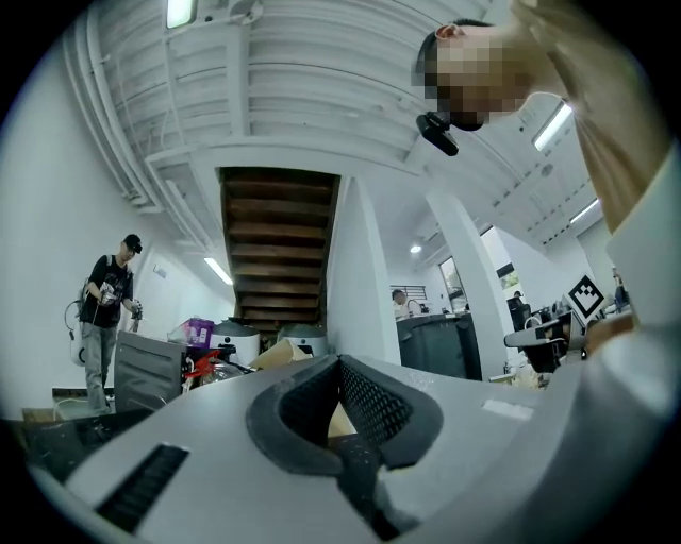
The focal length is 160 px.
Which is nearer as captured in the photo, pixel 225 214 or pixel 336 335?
pixel 225 214

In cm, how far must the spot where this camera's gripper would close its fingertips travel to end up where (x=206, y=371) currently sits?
85.3

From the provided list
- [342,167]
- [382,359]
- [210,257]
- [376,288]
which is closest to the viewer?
[382,359]

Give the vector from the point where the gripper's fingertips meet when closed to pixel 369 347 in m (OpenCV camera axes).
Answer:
(0.190, 0.444, 0.895)

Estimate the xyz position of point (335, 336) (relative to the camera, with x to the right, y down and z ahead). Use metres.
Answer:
(-0.056, 0.830, 2.036)

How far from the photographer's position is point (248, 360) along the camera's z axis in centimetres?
126.1

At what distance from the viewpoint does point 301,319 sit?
2.527 meters

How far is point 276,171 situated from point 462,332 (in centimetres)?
251.8

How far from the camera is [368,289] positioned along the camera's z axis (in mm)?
1094

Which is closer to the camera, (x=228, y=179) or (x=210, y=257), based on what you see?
(x=228, y=179)

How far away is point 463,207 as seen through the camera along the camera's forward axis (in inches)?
54.57

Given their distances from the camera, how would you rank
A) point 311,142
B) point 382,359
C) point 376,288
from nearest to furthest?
point 382,359 < point 376,288 < point 311,142

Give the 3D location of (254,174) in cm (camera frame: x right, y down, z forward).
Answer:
(-93.8, -109.5, 149.1)

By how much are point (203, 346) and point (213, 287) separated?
128.74 inches

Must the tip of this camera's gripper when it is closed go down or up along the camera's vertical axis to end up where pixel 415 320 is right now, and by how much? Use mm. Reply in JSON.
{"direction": "down", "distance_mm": 263}

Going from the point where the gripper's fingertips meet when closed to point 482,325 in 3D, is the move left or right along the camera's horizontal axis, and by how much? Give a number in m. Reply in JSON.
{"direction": "right", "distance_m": 1.111}

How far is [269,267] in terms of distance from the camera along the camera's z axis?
2.081 m

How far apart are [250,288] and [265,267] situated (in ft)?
1.344

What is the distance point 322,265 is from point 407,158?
64.33 inches

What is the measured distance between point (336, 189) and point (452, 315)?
1611mm

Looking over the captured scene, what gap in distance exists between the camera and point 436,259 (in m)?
6.075

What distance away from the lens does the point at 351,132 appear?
4.153 feet

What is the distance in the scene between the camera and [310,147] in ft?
3.860

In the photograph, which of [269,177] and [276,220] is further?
[276,220]

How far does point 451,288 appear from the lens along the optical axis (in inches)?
224.50

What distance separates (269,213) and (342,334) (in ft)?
5.253

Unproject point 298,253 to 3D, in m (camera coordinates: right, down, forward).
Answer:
(-0.529, -0.258, 2.006)
